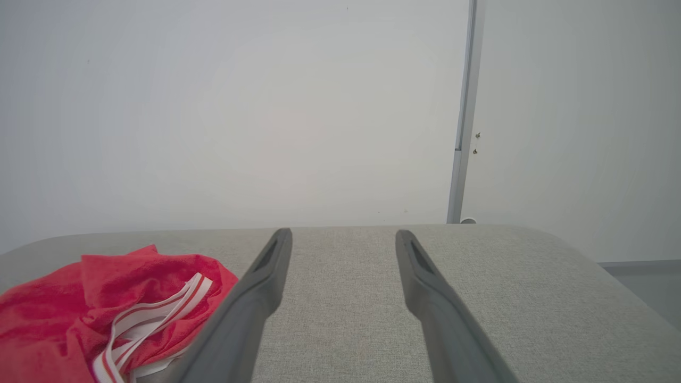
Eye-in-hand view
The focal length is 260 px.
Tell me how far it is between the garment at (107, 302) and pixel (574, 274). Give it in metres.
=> 0.51 m.
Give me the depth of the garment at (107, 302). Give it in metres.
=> 0.22 m.
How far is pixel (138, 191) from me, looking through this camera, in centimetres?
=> 62 cm.
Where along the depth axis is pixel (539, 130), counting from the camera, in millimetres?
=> 627 mm.
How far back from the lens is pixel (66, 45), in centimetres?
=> 50 cm.
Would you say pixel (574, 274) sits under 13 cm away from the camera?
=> No.
